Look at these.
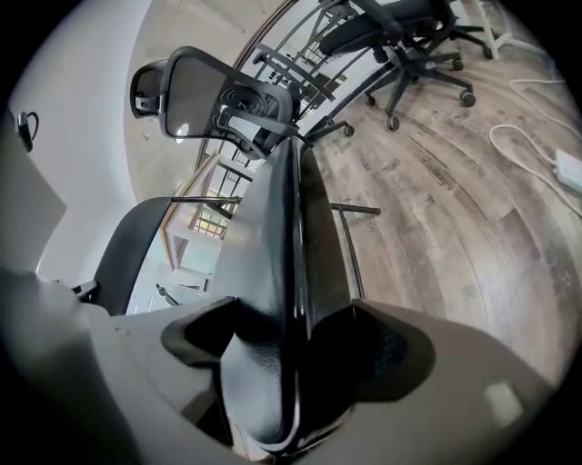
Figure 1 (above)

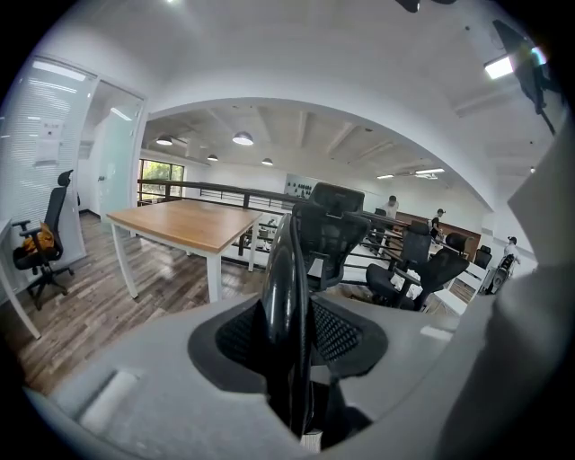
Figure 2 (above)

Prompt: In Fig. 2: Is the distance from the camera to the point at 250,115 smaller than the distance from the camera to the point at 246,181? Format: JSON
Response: {"estimate": true}

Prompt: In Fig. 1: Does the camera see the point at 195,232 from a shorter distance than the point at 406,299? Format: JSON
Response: {"estimate": false}

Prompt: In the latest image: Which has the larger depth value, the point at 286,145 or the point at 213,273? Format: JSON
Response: {"estimate": "point at 286,145"}

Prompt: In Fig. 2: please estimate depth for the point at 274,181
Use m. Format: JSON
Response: {"estimate_m": 6.143}

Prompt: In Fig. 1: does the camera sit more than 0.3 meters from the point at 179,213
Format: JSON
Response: {"estimate": true}

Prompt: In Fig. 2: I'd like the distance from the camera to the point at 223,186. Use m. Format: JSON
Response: {"estimate_m": 1.628}

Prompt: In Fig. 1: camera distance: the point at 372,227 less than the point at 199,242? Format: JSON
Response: {"estimate": true}

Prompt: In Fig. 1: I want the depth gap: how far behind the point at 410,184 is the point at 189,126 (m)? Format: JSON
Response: {"estimate_m": 0.158}

